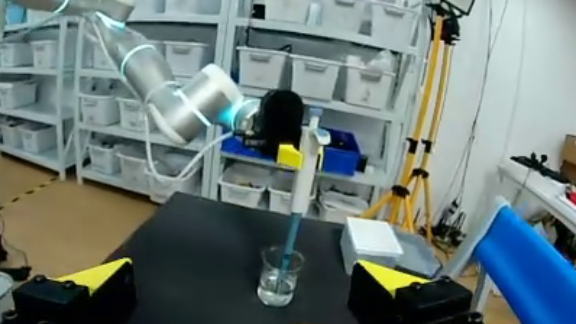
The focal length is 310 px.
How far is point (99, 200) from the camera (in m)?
2.14
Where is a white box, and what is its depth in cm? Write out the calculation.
Pixel: (314, 80)
Edge pixels: (293, 75), (336, 81)
Size in the image = √((336 − 293)² + (81 − 75)²) = 43 px
True size ≈ 24.7 cm
Distance from the camera = focal length × true size / size in the image = 310 × 24.7 / 43 = 178.1 cm
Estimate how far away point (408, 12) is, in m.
1.47
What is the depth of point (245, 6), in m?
1.87
